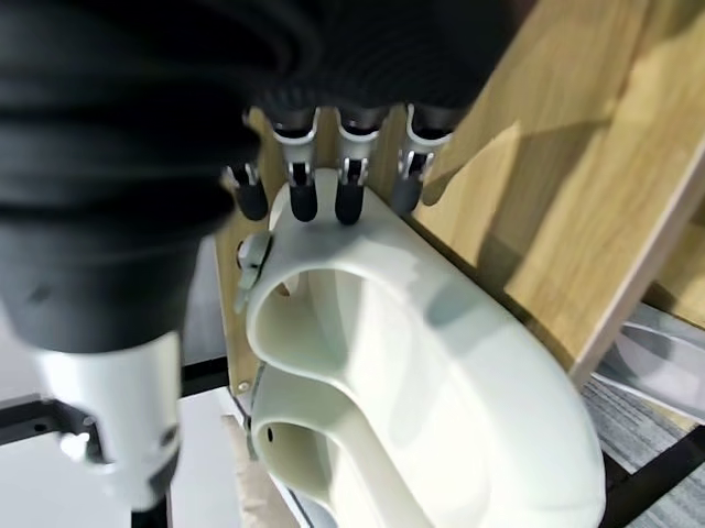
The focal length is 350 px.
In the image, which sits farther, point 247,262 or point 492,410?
point 247,262

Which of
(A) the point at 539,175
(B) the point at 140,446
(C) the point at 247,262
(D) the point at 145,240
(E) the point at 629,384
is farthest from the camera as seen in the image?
(E) the point at 629,384

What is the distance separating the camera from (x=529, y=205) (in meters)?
0.106

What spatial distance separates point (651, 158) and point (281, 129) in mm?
95

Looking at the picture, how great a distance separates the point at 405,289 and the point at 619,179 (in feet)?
0.197

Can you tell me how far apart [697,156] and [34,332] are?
0.424 ft

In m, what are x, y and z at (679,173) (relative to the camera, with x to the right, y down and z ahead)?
(0.073, -0.023, 0.074)

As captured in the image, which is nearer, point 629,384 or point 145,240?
point 145,240

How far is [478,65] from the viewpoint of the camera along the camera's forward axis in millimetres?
65

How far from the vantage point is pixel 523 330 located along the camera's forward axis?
10.7cm

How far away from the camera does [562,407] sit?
0.094 m

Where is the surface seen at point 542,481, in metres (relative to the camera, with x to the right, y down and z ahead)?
(0.054, 0.052, 0.091)

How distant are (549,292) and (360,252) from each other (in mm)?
60

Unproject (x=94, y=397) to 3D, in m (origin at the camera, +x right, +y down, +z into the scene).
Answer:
(-0.046, 0.022, 0.067)

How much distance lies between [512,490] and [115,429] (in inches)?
3.84

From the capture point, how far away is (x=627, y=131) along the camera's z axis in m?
0.080

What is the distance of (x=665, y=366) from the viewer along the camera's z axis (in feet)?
1.157

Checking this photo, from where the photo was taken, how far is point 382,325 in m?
0.138

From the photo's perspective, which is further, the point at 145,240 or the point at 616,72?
the point at 616,72

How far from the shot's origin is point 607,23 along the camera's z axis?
78 millimetres

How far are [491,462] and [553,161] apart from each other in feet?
0.280

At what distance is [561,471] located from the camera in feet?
0.297

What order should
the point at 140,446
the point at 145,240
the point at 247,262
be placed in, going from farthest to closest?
the point at 247,262, the point at 140,446, the point at 145,240
